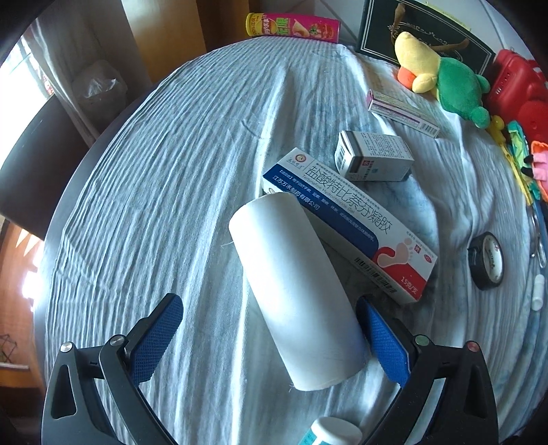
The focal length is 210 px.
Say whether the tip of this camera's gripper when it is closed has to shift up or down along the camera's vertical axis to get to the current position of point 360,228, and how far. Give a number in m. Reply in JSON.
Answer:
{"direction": "up", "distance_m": 0.038}

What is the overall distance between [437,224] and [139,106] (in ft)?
1.250

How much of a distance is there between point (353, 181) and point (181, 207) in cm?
13.8

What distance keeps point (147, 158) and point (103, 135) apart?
0.447 ft

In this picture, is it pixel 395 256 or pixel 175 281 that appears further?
pixel 175 281

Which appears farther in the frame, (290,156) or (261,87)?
(261,87)

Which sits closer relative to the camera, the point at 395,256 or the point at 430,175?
the point at 395,256

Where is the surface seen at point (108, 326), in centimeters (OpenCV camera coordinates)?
(-12.8, 7.4, 11.9)

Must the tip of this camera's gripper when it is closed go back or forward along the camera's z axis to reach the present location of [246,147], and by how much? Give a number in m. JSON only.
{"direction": "forward", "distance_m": 0.043}

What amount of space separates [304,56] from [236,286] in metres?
0.361

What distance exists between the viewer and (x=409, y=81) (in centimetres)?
20.9

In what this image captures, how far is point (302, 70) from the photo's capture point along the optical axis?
0.233 m

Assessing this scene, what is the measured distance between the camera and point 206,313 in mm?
125

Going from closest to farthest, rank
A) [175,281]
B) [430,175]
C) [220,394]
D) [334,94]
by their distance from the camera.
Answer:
[220,394] → [175,281] → [430,175] → [334,94]

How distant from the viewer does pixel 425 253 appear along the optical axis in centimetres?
11.2

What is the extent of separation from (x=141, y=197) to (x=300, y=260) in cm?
15.0

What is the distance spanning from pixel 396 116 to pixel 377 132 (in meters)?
0.046

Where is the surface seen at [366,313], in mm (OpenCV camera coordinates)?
(50, 41, 96)

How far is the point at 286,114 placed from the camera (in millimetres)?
189

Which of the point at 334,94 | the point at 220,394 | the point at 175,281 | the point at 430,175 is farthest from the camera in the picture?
the point at 334,94

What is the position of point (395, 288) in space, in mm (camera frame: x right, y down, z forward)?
(76, 33, 109)

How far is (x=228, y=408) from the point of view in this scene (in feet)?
0.326

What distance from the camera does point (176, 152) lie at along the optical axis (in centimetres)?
17.8

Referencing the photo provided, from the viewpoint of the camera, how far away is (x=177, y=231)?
14.7 cm

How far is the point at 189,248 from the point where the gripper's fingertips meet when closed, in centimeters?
6.3

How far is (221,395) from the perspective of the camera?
103 mm

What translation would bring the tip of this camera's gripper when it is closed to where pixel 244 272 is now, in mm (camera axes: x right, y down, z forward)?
(-16, -10, 2)
